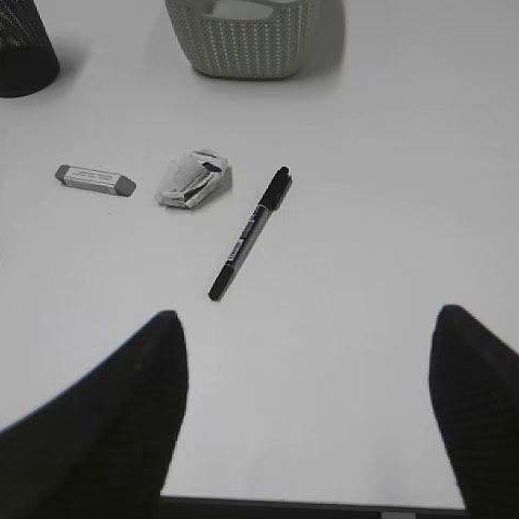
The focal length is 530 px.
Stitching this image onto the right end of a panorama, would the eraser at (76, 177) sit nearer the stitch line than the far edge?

yes

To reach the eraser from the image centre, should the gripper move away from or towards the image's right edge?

away from

